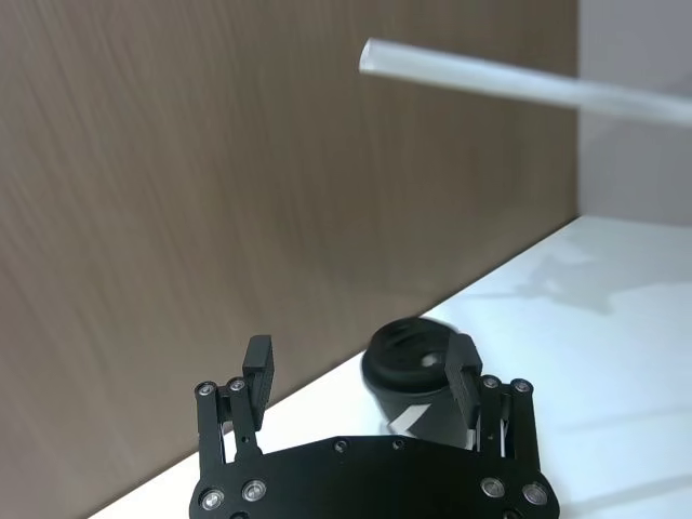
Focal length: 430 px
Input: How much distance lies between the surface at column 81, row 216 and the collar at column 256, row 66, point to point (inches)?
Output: not in this picture
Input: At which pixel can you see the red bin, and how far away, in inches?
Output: can't see any red bin
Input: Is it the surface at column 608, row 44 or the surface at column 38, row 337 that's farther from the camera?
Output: surface at column 608, row 44
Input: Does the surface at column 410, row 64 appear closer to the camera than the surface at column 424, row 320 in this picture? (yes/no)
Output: yes
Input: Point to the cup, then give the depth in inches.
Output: column 416, row 373, 11.8 in
